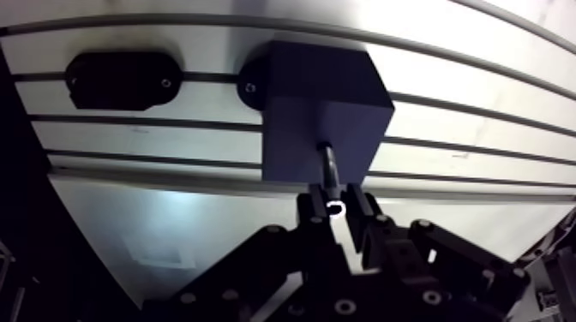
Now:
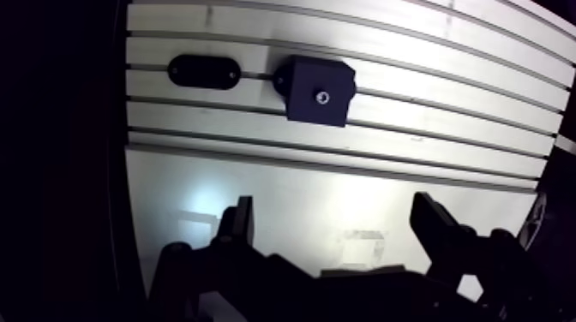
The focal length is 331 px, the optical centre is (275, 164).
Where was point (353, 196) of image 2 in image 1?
hidden
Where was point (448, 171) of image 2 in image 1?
[488, 187]
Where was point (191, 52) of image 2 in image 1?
[97, 48]
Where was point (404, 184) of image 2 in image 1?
[430, 206]
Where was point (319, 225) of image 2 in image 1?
hidden
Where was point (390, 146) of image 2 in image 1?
[421, 165]
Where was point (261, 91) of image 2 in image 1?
[220, 99]
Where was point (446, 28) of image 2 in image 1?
[544, 8]
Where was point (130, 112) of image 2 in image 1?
[40, 133]
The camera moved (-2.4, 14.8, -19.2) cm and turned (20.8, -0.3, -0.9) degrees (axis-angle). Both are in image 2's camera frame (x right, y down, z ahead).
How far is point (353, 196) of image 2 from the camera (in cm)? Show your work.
Same point in image 1: hidden, so can't triangulate
Depth by eye ≈ 52.7 cm
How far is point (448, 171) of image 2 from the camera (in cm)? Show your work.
Same point in image 1: (488, 187)
Lens distortion: too large to triangulate
Depth by eye ≈ 51.8 cm
